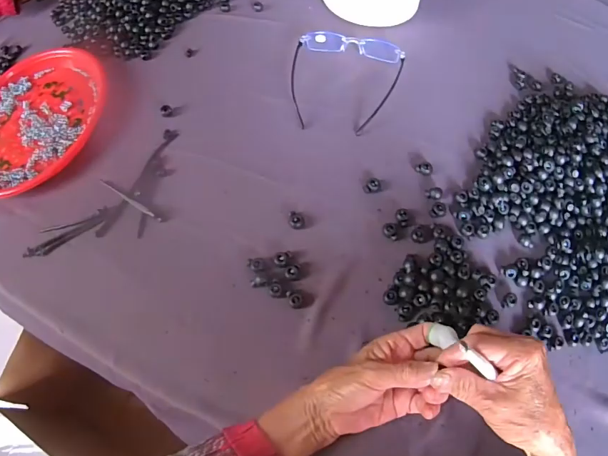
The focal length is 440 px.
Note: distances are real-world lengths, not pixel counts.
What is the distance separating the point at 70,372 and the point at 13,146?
43.5 cm

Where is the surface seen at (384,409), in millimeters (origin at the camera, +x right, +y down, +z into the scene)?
(74, 158, 360)

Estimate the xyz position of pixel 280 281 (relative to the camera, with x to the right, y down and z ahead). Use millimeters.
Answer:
(-23, 52, 432)

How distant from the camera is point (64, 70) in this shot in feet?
1.89

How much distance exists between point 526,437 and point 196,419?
300 millimetres

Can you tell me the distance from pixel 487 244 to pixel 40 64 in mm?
685

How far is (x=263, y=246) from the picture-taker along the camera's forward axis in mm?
454

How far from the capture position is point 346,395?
340 mm

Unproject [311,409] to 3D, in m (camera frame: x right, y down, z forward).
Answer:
(0.009, 0.154, 0.352)

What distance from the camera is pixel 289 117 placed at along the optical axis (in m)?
0.52

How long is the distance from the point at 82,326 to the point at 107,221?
0.410 ft

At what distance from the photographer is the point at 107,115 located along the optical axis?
0.53 meters

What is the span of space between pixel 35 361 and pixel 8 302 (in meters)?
0.27

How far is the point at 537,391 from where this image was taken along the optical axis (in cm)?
27.0

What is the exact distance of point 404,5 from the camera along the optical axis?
56.1 centimetres

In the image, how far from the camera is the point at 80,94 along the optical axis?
21.70 inches

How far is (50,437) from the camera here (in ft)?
2.01
